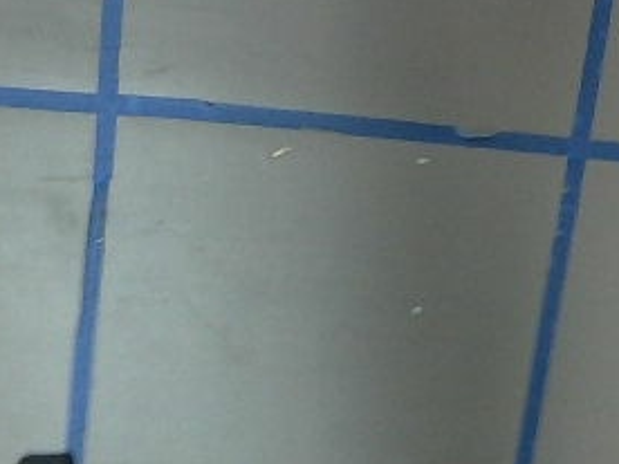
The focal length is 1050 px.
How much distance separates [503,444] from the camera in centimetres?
56.8

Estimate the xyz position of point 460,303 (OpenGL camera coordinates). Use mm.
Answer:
(79, -38, -550)

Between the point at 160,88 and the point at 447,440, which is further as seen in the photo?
the point at 447,440

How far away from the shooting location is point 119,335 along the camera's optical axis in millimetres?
543

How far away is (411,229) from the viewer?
0.540 m

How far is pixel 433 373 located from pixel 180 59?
0.210 m

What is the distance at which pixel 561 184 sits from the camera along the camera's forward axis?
540 millimetres

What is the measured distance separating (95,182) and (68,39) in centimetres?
7.2

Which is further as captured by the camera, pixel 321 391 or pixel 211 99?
pixel 321 391

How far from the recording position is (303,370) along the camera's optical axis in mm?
553

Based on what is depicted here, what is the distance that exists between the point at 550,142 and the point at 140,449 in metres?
0.267

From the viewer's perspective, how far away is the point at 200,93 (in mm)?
520

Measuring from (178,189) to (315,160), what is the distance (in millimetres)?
70

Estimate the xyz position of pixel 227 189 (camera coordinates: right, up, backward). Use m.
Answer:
(-0.041, 0.022, -0.530)

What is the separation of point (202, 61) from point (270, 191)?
0.073m

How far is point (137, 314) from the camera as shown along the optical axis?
54.1 centimetres

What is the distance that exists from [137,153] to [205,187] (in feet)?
0.123

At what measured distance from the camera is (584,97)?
0.530 metres

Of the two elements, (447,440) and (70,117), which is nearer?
(70,117)

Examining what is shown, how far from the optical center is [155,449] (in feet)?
1.827

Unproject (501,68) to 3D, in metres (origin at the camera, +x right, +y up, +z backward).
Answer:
(0.096, 0.082, -0.525)
